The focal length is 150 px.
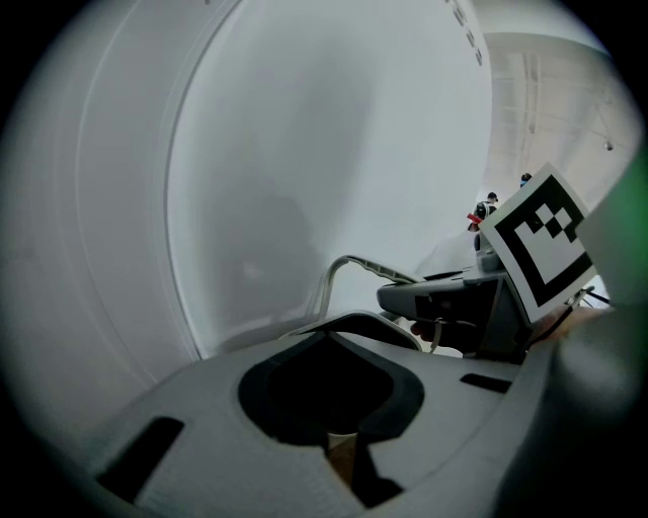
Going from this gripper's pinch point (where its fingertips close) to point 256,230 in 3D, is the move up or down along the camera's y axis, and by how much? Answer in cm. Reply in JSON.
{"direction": "up", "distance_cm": 8.7}

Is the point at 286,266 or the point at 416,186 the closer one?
the point at 286,266

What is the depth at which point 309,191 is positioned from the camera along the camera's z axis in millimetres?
188

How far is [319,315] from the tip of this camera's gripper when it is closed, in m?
0.221

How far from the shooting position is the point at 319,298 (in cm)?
29.7

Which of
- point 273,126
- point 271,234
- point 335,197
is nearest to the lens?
point 273,126

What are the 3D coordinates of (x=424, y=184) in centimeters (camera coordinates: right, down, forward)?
(24.7, -17.9, 31.3)

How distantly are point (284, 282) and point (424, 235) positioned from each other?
17.10 inches

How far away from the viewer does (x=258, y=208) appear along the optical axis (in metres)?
0.165

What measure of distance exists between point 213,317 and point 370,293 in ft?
1.174

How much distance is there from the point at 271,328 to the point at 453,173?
0.669m

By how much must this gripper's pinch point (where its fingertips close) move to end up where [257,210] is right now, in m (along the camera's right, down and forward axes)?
(-0.085, -0.108, 0.056)

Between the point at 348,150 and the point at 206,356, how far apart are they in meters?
0.415

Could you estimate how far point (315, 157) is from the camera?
0.169 m

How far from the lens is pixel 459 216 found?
1.893 feet

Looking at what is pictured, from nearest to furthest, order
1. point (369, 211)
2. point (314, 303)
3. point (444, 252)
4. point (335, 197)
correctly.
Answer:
point (335, 197) → point (369, 211) → point (314, 303) → point (444, 252)

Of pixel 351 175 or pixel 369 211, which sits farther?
pixel 369 211

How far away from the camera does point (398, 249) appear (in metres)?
0.373

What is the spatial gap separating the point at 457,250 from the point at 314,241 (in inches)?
17.43

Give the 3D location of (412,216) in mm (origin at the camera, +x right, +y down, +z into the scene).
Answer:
(220, -104, 340)

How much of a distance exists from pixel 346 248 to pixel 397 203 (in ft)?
0.484

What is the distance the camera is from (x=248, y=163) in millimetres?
137

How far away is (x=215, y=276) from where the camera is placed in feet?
0.557

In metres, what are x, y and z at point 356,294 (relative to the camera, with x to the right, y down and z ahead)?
(0.081, 0.091, 0.364)

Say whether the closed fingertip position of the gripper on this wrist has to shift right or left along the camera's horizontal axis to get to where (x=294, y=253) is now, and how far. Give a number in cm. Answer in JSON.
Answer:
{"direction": "left", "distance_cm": 5.1}

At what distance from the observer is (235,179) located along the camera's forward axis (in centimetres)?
13.7

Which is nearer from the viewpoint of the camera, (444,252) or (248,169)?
(248,169)
